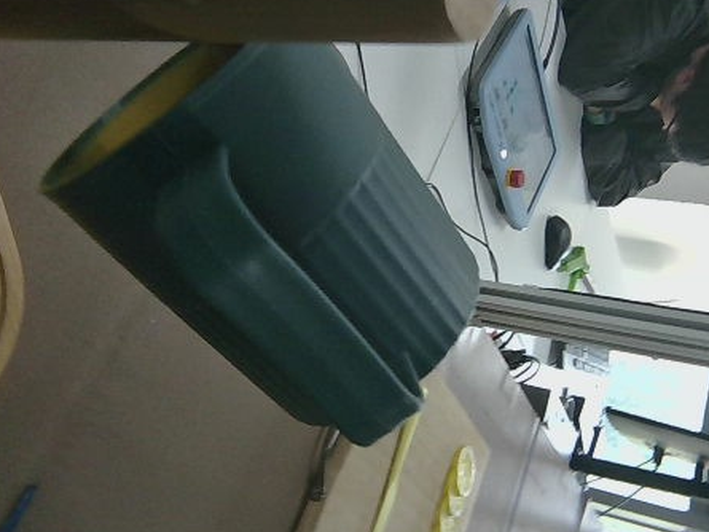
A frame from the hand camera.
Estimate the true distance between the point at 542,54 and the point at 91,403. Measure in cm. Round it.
Around 100 centimeters.

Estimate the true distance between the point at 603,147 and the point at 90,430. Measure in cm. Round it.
Around 125 centimeters.

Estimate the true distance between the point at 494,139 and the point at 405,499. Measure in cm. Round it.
Around 52 centimeters.

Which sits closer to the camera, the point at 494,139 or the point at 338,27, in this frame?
The point at 338,27, by the look of it.

